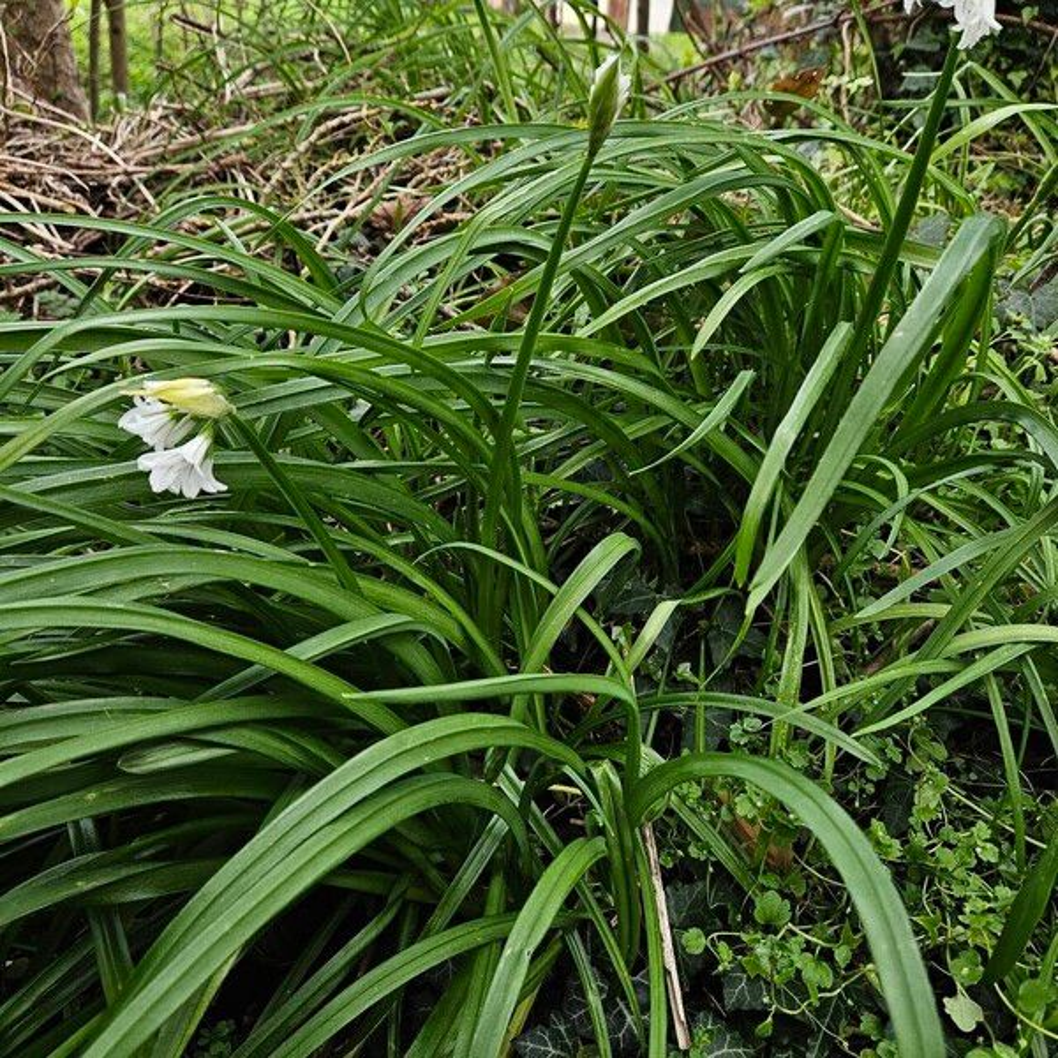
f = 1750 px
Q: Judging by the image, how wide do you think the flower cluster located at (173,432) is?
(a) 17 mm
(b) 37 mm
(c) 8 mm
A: b
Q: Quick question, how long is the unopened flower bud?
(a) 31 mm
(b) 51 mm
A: a
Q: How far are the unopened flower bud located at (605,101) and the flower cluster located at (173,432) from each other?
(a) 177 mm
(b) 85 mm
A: a
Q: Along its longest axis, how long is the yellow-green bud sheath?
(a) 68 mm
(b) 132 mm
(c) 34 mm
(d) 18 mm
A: c
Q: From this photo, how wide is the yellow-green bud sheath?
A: 11 mm.
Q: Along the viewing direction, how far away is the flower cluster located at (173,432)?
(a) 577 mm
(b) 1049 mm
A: a
